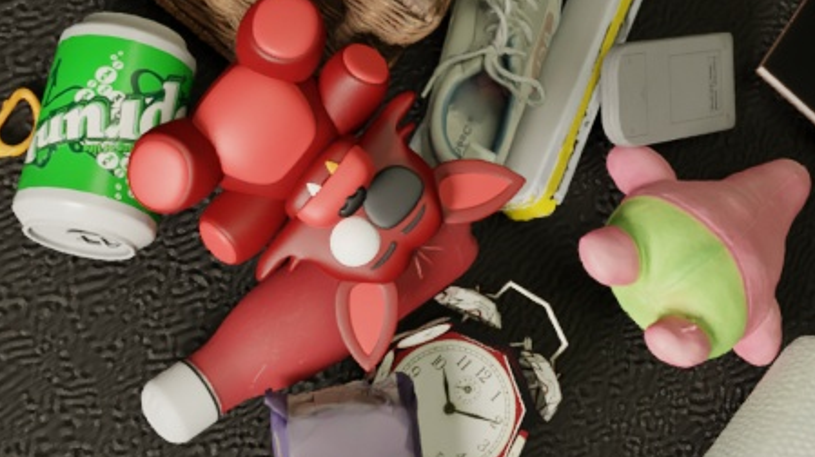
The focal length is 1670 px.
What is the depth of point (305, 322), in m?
1.032
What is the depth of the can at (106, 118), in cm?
104.2
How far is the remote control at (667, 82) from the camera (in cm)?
122.6
